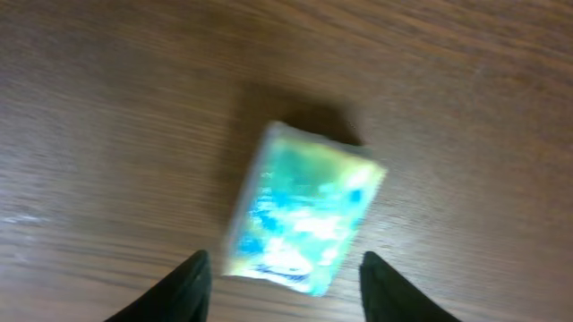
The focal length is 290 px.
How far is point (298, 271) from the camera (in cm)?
12.9
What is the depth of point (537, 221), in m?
0.174
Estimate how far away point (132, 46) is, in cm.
12.5
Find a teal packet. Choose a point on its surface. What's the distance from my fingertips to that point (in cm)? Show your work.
Where the fingertips would meet: pixel (283, 266), depth ≈ 9.5 cm
Teal packet: pixel (315, 178), depth ≈ 11.4 cm
Ahead = object depth - fingertip depth = 11.4 - 9.5 = 1.9 cm
Right of the fingertips ≈ 1.3 cm
Down from the fingertips ≈ -2.8 cm
Straight-line distance = √(ahead² + right² + down²) = √(1.9² + 1.3² + (-2.8)²) = 3.6 cm
